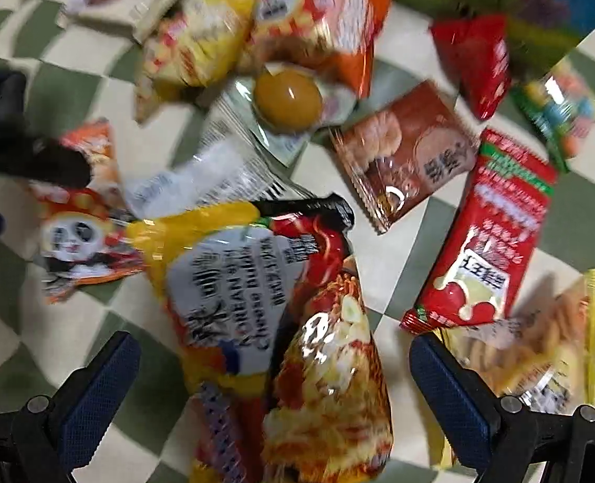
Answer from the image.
Q1. Tell me the distance between the green-and-cream checked cloth located at (408, 253) and the brown biscuit packet located at (408, 148). Reply in plain English.
A1. About 6.8 centimetres apart.

Q2. In this photo, does the brown biscuit packet located at (408, 148) lie less than 10 centimetres from the point the shot was taken from? (Y/N)
A2. N

Q3. I want to know how far the red tomato packet located at (487, 242) is from the camera. Reply in plain English.
A3. Roughly 18.8 centimetres from the viewpoint.

Q4. Distance from camera to the spot at (381, 168): does it exceed 40 centimetres? (Y/N)
A4. N

Q5. What's the as-the-crow-flies distance from the red tomato packet located at (487, 242) to the red triangle packet located at (482, 59)? Reply in plain English.
A5. The distance is about 13.1 centimetres.

